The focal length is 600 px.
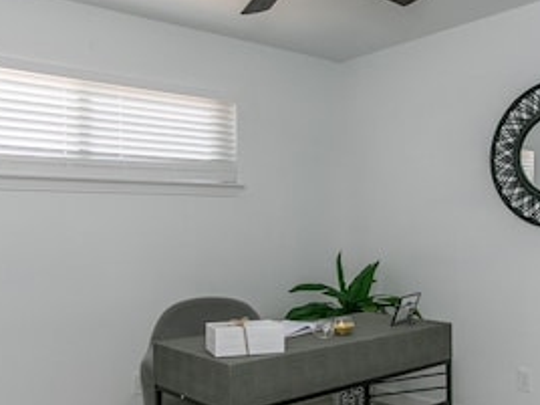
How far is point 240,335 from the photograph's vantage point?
205 cm

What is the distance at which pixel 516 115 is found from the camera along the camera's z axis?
11.1 ft

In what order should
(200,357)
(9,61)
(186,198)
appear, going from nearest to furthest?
(200,357) → (9,61) → (186,198)

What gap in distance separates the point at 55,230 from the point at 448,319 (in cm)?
243

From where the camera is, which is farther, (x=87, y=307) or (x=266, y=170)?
(x=266, y=170)

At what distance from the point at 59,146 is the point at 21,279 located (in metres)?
0.74

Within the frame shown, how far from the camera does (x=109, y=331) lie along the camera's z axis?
3.50 metres

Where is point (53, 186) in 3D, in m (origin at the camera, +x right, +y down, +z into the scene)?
(-1.15, -0.08, 3.36)

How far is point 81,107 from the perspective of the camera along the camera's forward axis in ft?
11.5

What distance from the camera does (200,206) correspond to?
153 inches

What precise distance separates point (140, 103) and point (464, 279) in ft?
7.50

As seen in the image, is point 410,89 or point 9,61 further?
point 410,89

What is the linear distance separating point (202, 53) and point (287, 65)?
2.27 ft

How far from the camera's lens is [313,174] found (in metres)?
4.48

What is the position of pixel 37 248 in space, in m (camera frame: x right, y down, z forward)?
(-1.22, 0.25, 3.30)

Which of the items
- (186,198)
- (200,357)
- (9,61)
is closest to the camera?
(200,357)

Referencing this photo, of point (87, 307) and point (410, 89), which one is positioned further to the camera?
point (410, 89)

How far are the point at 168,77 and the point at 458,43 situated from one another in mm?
1848

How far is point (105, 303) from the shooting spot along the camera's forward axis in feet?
11.5

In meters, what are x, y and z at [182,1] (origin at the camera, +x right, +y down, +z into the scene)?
(-0.47, -1.11, 3.42)

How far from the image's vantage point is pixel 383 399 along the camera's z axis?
4175 millimetres

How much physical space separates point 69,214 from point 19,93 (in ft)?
2.23

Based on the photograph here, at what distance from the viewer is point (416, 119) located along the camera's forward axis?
4.07 metres
